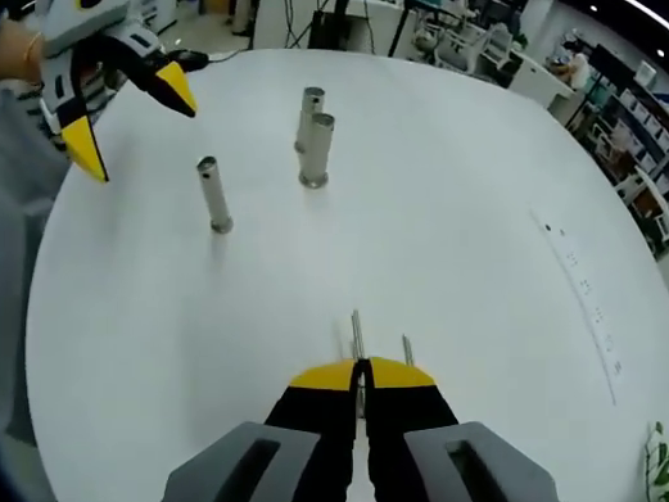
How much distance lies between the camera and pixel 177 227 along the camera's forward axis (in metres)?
0.19

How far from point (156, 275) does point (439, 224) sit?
0.24 meters

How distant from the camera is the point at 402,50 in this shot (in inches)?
65.95

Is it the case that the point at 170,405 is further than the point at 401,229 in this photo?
No

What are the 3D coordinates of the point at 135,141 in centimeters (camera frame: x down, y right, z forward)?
(-12.2, -23.4, 23.5)

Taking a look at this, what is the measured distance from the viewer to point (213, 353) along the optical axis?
0.15 m

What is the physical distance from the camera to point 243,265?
18.6 cm

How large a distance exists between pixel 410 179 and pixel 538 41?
19.126 feet

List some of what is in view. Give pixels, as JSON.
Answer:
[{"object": "cotter pin", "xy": [356, 330]}]

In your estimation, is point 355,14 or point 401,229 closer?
point 401,229

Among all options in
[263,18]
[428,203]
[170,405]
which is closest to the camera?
[170,405]

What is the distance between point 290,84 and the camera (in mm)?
338

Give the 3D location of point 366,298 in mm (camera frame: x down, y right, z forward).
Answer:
(33, 22, 189)

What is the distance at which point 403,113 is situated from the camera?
0.34 metres

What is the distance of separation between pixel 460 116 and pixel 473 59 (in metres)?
1.97

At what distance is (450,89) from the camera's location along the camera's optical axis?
0.45m

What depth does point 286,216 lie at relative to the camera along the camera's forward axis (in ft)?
0.70

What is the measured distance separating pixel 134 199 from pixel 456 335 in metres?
0.30
